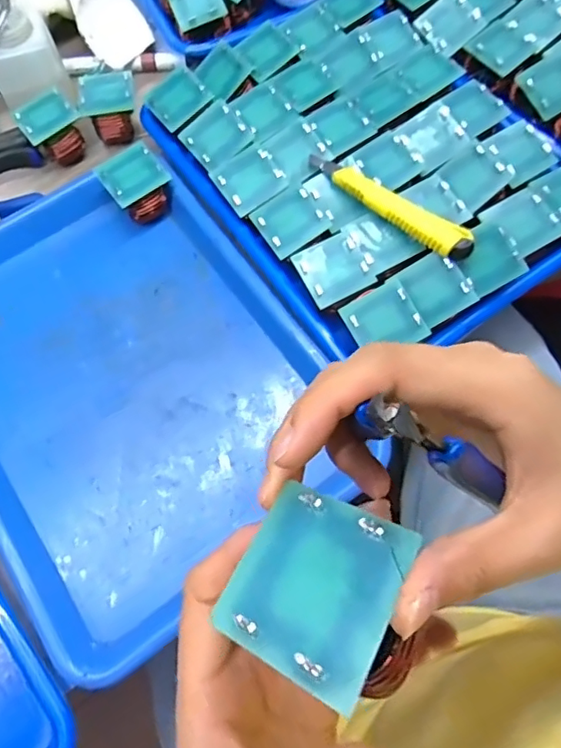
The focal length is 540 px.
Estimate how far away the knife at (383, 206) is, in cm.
39.1
